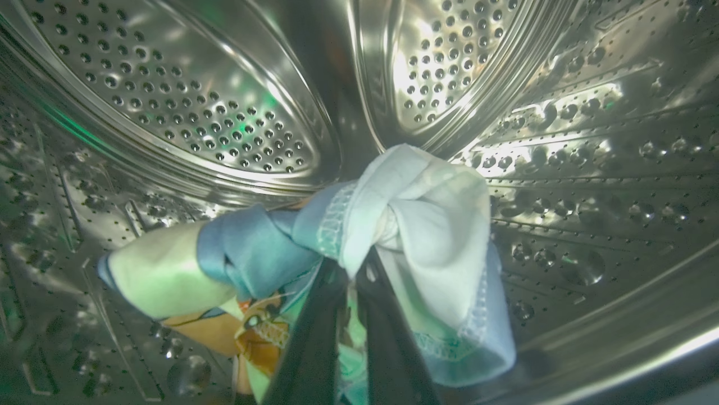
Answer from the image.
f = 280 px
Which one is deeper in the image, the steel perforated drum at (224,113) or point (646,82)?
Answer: steel perforated drum at (224,113)
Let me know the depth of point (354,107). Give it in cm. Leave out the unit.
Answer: 29.3
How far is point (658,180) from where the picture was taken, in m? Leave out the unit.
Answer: 0.164
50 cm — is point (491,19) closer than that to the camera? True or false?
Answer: true
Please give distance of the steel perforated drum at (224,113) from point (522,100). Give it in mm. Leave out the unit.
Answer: 311
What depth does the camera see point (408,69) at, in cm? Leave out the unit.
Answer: 27.3
